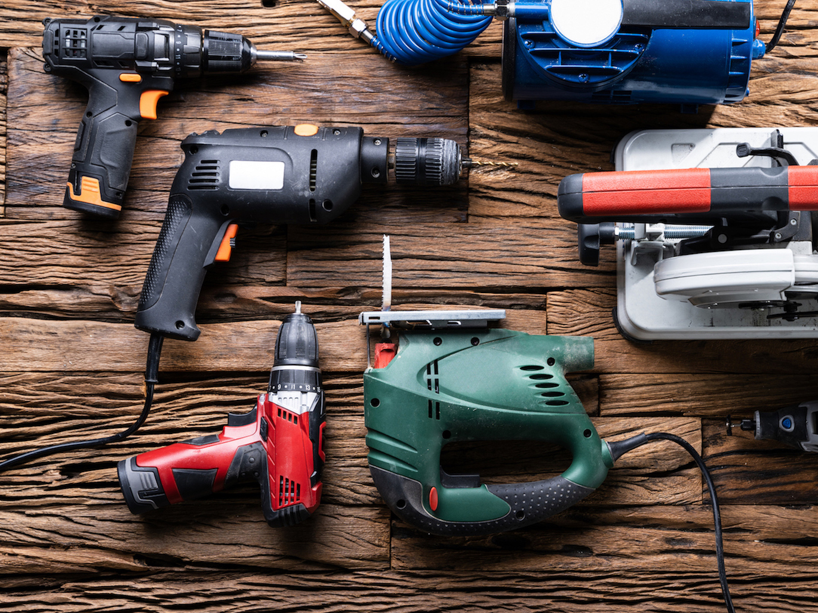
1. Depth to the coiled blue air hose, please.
approx. 0.638 meters
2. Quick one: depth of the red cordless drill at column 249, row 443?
approx. 0.651 meters
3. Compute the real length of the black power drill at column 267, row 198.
approx. 0.277 meters
